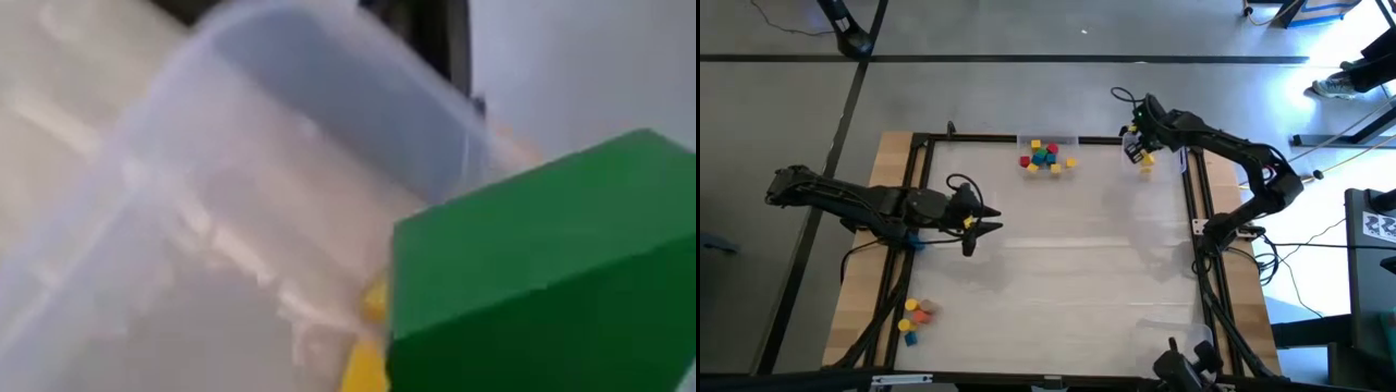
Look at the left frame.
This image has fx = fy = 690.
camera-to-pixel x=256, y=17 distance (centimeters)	21.3
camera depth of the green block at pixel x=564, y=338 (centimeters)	5.3
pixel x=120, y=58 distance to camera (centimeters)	21.7
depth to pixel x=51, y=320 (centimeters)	20.2
